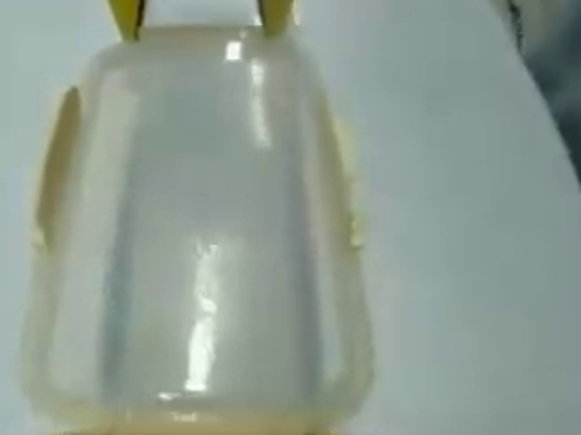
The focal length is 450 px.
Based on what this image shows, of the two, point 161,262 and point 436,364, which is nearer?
point 161,262

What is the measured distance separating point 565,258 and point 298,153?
20.5 cm

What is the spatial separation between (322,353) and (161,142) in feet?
0.451

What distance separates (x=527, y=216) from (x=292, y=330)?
19.6 cm

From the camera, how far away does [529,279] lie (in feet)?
0.862

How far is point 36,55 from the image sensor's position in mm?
330

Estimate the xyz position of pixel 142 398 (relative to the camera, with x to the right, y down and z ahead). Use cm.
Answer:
(-6.1, 7.9, 17.4)

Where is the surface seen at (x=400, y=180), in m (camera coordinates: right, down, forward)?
(0.073, -0.024, 0.289)

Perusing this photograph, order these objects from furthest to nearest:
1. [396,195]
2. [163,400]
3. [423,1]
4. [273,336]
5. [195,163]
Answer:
[423,1], [396,195], [195,163], [273,336], [163,400]

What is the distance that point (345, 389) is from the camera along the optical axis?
0.678 ft

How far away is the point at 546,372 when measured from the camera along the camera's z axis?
234 millimetres

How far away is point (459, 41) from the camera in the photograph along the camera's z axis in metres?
0.376

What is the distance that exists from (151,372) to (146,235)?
6.7cm

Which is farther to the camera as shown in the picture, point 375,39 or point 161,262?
point 375,39

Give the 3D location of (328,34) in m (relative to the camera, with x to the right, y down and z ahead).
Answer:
(0.038, -0.153, 0.359)

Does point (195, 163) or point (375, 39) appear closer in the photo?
point (195, 163)

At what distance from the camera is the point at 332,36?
35.8 centimetres

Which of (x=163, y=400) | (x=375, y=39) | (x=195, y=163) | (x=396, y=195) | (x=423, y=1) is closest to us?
(x=163, y=400)

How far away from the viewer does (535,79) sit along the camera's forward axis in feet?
1.196

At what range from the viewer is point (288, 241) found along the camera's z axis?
0.714ft

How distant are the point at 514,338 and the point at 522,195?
4.17 inches

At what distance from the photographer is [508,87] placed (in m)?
0.351

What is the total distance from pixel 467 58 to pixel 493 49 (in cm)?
4.1
